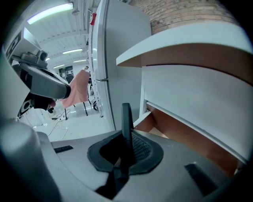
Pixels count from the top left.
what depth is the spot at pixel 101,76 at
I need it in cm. 36.2 cm.
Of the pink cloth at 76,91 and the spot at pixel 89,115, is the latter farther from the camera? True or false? True.
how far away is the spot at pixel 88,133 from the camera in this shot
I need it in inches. 29.6 in.
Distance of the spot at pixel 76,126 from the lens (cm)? 85.1 cm.
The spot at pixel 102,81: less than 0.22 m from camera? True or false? False.
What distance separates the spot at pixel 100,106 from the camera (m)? 0.984 m.
